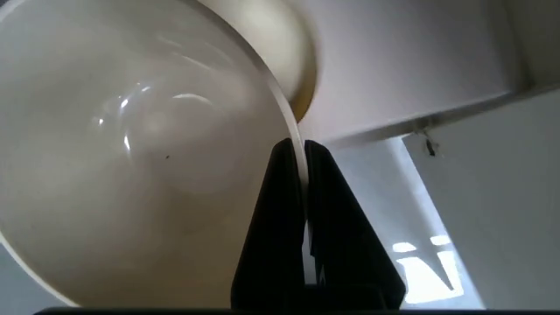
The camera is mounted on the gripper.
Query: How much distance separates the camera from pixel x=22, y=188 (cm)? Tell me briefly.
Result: Pixel x=22, y=188 sits about 14.4 cm away.
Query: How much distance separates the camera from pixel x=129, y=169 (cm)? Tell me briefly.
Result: Pixel x=129, y=169 sits about 16.9 cm away.
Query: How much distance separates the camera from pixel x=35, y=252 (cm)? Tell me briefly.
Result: Pixel x=35, y=252 sits about 14.3 cm away.
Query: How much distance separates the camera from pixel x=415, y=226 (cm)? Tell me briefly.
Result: Pixel x=415, y=226 sits about 59.3 cm away.
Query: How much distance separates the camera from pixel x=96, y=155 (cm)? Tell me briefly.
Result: Pixel x=96, y=155 sits about 16.4 cm away.
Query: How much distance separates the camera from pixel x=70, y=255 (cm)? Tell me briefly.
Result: Pixel x=70, y=255 sits about 15.0 cm away.
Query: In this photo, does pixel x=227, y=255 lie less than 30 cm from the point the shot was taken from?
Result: yep
